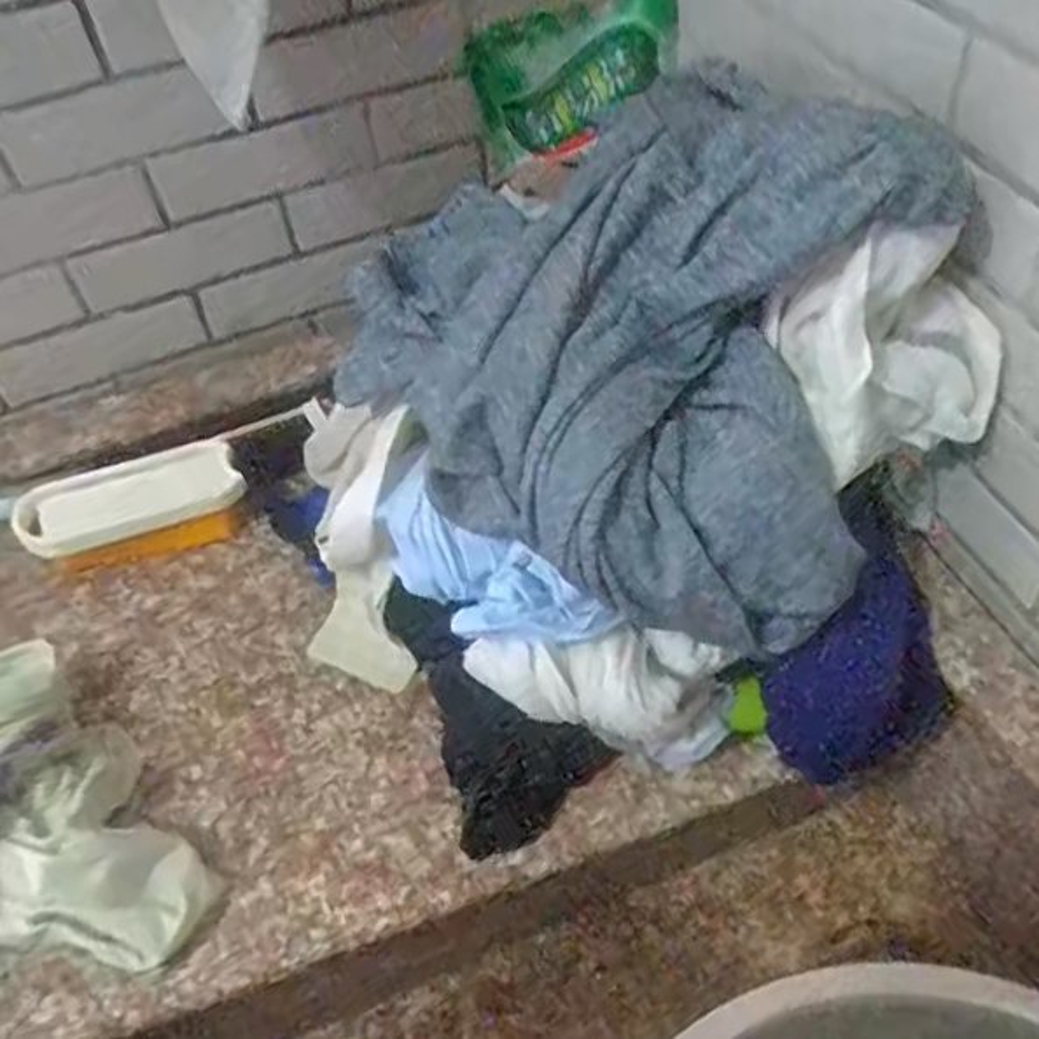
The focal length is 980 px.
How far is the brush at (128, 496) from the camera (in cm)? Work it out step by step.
Opposite edges: (17, 541), (245, 479)
Actual size across the line of sight: about 16.3 cm
Apparent size = sqrt((245 - 17)^2 + (541 - 479)^2) = 236 px
Distance = focal length * actual size / apparent size = 980 * 16.3 / 236 = 67.7 cm
